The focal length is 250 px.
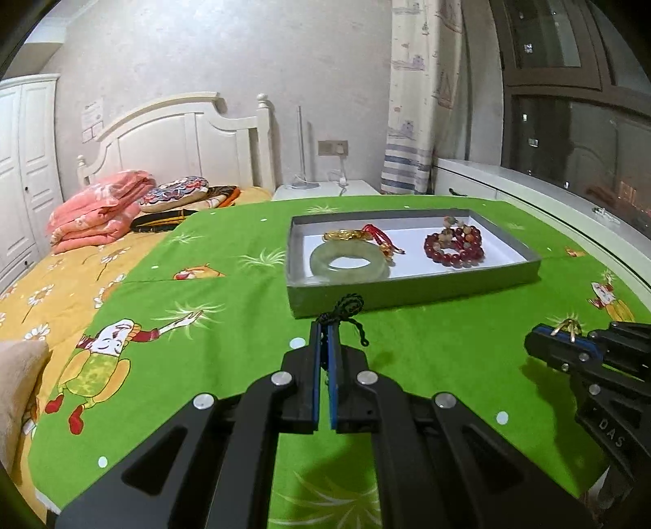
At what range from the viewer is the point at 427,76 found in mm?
726

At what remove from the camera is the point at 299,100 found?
1.194m

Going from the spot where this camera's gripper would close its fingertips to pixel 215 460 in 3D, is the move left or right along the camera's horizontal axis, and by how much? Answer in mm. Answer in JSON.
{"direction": "left", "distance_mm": 31}

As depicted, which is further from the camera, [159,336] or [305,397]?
[159,336]

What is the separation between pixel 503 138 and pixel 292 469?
139.0cm

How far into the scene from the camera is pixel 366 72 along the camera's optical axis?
3.671 ft

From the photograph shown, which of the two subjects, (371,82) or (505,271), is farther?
(371,82)

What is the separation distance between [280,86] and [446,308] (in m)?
1.459

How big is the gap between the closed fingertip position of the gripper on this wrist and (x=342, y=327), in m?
0.073

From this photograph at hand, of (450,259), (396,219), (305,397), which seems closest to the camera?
(305,397)

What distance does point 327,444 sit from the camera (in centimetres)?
11.8

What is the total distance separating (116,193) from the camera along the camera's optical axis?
36.51 inches

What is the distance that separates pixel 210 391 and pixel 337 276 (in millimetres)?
150

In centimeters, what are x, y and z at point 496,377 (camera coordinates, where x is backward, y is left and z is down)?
(-14.1, -12.8, 8.1)

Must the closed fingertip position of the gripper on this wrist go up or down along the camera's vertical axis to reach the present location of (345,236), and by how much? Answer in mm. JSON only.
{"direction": "up", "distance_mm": 71}

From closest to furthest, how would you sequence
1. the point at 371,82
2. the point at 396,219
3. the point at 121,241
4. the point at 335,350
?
the point at 335,350, the point at 396,219, the point at 121,241, the point at 371,82

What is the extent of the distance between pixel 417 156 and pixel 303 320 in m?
1.105

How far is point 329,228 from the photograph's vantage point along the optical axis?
0.353 m

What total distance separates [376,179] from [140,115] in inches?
62.67

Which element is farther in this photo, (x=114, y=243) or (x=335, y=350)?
(x=114, y=243)

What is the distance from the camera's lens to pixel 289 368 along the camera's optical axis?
90mm

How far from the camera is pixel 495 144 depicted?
35.27 inches

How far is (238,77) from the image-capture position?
108.1 cm

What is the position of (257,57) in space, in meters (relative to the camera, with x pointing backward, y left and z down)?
(-1.026, 0.387, -1.211)

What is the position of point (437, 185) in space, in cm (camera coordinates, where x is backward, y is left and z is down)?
(-95.1, -47.9, -34.8)

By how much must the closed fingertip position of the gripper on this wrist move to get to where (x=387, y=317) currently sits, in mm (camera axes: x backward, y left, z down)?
(-78, -54, 8)

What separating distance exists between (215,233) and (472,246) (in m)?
0.387
